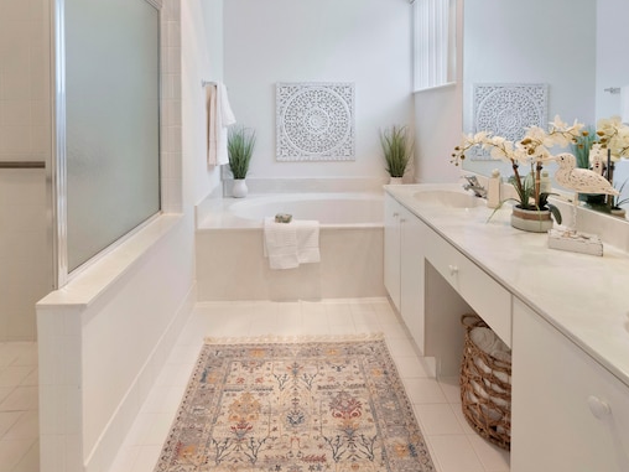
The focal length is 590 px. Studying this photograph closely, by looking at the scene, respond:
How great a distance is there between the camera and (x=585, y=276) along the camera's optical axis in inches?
62.0

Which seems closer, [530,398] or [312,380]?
[530,398]

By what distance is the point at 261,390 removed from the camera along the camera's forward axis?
8.48ft

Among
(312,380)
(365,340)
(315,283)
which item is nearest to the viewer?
(312,380)

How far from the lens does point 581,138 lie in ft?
6.92

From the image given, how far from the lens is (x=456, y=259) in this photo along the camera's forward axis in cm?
206

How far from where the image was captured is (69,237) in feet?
6.42

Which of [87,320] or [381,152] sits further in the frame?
[381,152]

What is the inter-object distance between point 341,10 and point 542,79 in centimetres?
293

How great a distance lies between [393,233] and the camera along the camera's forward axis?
3.47 meters

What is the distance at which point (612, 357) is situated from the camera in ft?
3.36

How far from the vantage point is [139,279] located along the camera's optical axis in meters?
2.48

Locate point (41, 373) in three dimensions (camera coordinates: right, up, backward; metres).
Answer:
(-0.81, -0.41, -1.76)

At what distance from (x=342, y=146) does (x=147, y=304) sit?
292 cm

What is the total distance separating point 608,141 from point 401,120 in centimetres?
331

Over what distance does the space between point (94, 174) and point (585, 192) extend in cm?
175

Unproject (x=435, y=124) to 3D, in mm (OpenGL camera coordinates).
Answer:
(901, 832, -4390)

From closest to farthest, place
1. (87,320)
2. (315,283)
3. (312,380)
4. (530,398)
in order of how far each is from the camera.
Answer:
(530,398) < (87,320) < (312,380) < (315,283)

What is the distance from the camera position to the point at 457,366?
2.69 m

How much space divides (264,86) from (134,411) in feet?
11.0

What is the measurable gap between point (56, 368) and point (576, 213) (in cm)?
183

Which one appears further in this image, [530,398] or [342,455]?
[342,455]

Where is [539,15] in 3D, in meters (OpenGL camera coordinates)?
(0.97, 0.95, -2.52)
